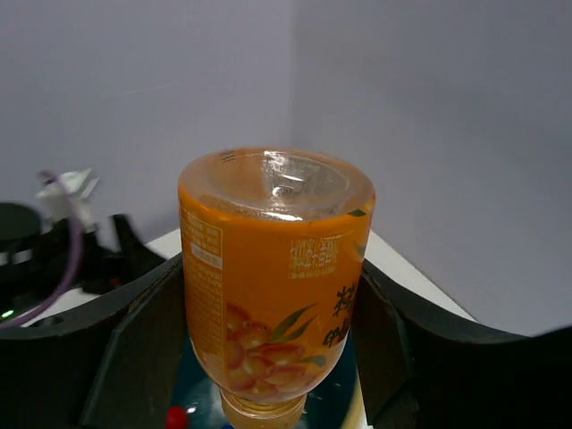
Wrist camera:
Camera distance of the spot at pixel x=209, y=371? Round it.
Roughly 12 centimeters
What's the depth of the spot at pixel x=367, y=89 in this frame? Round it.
Roughly 62 centimeters
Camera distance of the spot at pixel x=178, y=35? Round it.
Roughly 60 centimeters
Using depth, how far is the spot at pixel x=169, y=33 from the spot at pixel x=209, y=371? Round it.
Roughly 63 centimeters
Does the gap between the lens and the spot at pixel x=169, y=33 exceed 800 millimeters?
No
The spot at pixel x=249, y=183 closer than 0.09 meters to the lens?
No
